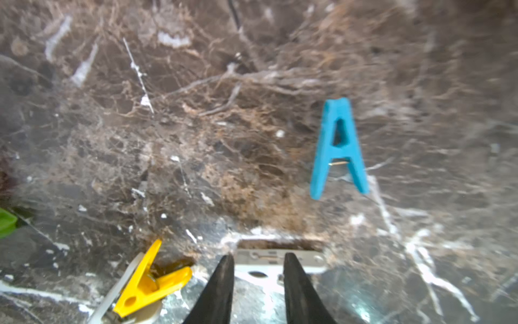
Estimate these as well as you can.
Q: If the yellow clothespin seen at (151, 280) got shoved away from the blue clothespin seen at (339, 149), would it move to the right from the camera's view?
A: no
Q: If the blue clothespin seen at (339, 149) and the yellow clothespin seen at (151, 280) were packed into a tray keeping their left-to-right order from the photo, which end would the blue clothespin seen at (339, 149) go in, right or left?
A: right
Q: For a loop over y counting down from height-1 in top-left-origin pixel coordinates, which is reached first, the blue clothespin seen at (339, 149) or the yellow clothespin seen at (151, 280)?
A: the yellow clothespin
